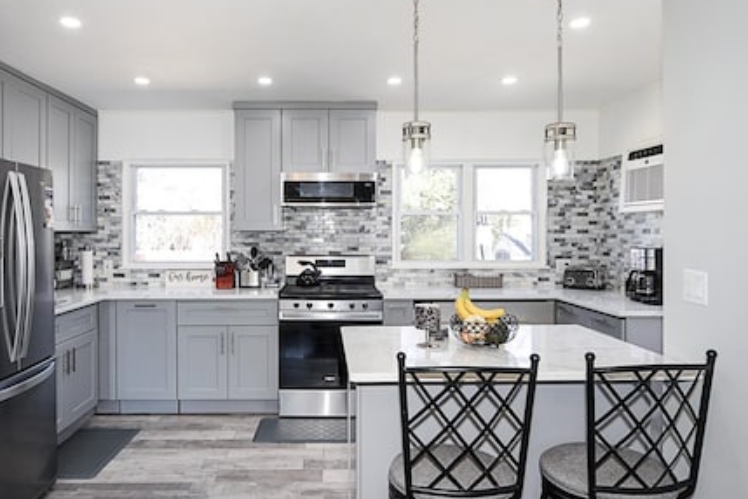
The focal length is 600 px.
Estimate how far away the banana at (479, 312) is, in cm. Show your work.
Endpoints: (459, 291), (504, 315)
True span ≈ 22.0 cm
Apparent span = √((504 − 459)² + (315 − 291)²) = 51 px
Depth = focal length × true span ÷ apparent span = 600 × 22.0 ÷ 51 = 258.8 cm
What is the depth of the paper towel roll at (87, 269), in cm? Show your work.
Endpoints: (86, 249), (87, 288)
True span ≈ 31.6 cm
Apparent span = √((87 − 86)² + (288 − 249)²) = 39 px
Depth = focal length × true span ÷ apparent span = 600 × 31.6 ÷ 39 = 486.2 cm
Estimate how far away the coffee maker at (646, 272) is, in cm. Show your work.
Endpoints: (644, 246), (644, 304)
True span ≈ 38.4 cm
Apparent span = 304 − 246 = 58 px
Depth = focal length × true span ÷ apparent span = 600 × 38.4 ÷ 58 = 397.2 cm
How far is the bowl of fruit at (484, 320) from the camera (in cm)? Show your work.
Endpoints: (454, 300), (517, 332)
True span ≈ 28.9 cm
Apparent span = √((517 − 454)² + (332 − 300)²) = 71 px
Depth = focal length × true span ÷ apparent span = 600 × 28.9 ÷ 71 = 244.2 cm
